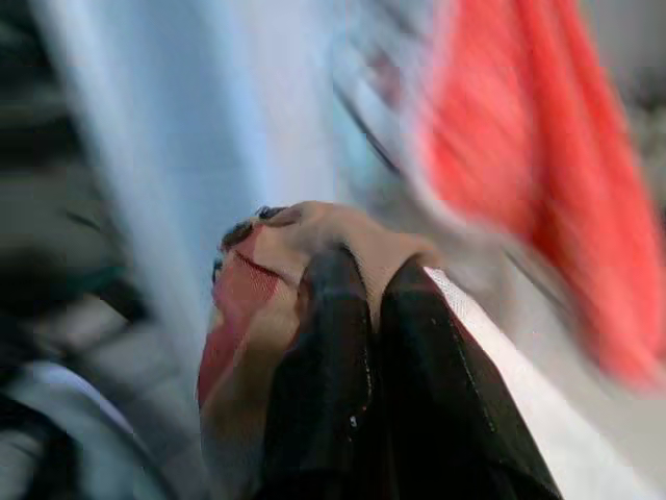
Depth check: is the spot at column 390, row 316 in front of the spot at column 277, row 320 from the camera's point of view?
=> yep
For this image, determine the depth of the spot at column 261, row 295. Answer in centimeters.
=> roughly 10.6 cm
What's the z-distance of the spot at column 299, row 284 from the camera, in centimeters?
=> roughly 9.7 cm
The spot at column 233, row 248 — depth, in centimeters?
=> roughly 12.9 cm
